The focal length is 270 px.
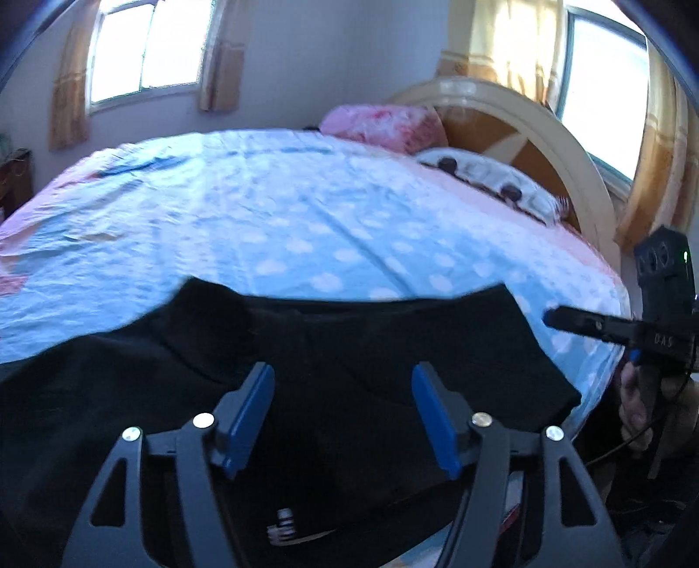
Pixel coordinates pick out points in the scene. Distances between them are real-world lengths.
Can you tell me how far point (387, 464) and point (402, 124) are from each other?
130.6cm

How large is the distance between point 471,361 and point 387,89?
205.0cm

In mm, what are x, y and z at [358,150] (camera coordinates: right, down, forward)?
(66, -560, 893)

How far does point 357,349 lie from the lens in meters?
0.189

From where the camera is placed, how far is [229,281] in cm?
24.1

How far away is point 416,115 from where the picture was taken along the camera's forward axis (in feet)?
3.431

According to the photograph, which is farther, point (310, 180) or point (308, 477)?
point (310, 180)

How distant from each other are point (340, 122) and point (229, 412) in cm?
143.9

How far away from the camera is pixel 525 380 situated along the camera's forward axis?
0.187 m

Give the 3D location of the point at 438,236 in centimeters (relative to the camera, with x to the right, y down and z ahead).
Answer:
(15.1, -9.8, 38.7)

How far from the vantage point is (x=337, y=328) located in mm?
202

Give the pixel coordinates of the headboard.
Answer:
(546,127)

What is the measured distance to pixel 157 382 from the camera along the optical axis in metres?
0.132

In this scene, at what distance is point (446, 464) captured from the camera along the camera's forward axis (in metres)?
0.065

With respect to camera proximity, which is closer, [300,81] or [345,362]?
[345,362]

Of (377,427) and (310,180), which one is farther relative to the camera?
(310,180)

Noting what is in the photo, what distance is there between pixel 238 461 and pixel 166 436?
0.082 feet

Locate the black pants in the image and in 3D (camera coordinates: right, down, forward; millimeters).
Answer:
(350, 372), at (6, 48, 173)

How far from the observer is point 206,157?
0.583m
